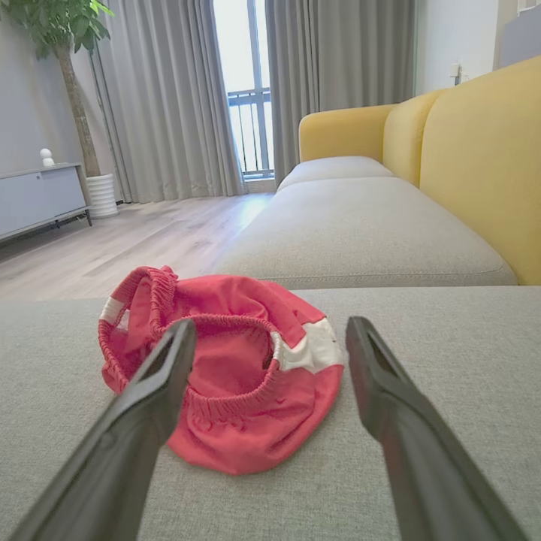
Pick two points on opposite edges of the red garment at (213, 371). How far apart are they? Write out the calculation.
Physical size ~ 12.9 cm
Edge pixels: (191, 463), (238, 276)
Size in pixels = sqrt((238 - 191)**2 + (463 - 276)**2) = 193 px
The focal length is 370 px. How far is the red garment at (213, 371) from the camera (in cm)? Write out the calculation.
Distance from the camera = focal length * physical size / size in pixels = 370 * 12.9 / 193 = 24.7 cm
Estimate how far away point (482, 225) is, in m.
0.813
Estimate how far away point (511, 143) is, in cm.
68.4
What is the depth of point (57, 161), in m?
3.124
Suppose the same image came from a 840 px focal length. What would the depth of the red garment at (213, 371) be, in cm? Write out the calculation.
Distance from the camera = focal length * physical size / size in pixels = 840 * 12.9 / 193 = 56.1 cm
